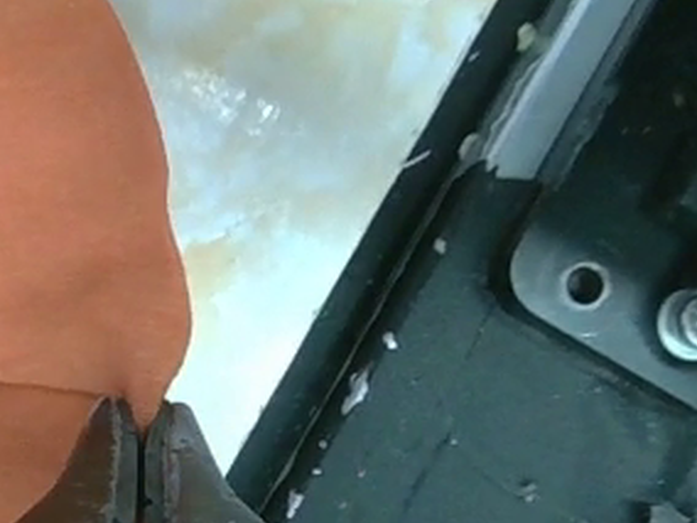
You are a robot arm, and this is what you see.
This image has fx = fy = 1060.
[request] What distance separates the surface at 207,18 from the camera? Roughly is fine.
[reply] 20 centimetres
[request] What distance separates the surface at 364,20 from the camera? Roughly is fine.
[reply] 21 centimetres
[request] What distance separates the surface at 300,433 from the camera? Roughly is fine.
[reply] 20 centimetres
